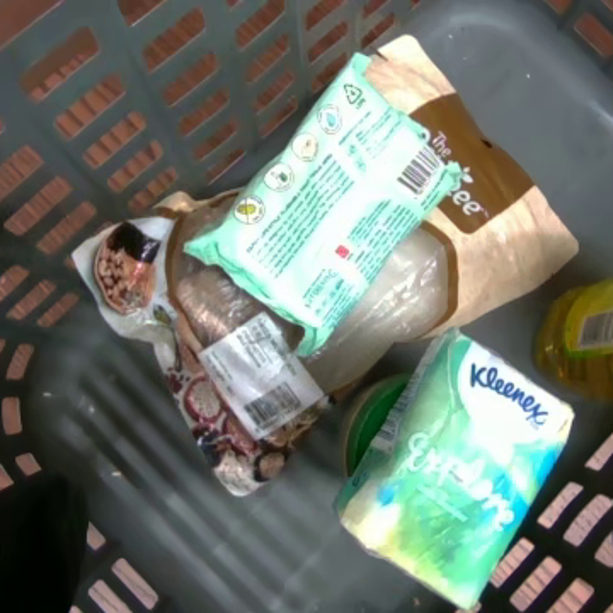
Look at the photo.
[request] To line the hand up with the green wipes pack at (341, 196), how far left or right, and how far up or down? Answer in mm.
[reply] Right by 1 millimeter, up by 7 millimeters
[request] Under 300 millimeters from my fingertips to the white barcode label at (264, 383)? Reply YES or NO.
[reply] YES
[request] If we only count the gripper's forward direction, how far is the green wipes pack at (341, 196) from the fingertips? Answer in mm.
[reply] 175 millimeters
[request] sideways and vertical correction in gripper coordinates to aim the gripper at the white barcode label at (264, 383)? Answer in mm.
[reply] Left by 34 millimeters and down by 71 millimeters
